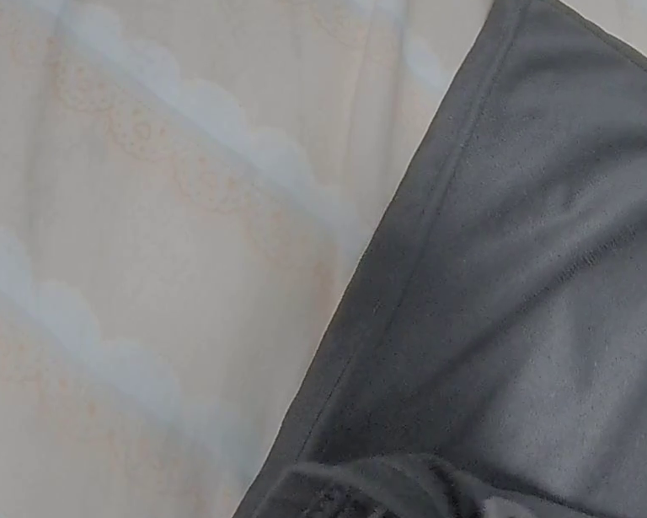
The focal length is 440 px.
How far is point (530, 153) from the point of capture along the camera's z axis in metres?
0.148

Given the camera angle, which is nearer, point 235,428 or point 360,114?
point 235,428

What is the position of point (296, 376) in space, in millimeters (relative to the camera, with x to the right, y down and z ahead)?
(-9, 35, 131)

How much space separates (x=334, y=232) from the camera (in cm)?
14.0

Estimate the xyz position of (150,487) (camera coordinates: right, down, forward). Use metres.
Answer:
(-0.054, 0.065, 0.121)

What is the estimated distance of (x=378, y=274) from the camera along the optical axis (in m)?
0.133

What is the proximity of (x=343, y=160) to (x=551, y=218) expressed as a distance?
78 mm

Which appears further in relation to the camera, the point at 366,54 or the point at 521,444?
the point at 366,54

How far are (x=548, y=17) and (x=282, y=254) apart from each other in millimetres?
154

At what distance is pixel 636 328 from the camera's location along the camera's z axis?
14.0 cm

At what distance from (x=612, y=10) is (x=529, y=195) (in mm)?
138

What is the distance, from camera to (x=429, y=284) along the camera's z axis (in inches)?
5.31

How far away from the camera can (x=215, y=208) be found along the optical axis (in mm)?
138

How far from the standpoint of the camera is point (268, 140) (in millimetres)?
144

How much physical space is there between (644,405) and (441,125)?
5.36 inches

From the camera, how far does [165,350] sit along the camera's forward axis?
0.128 meters

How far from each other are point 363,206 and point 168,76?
0.261 feet

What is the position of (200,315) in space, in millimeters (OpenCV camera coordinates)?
(-37, 16, 131)

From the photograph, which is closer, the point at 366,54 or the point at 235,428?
the point at 235,428

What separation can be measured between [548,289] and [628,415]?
62 mm

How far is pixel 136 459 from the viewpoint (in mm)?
122
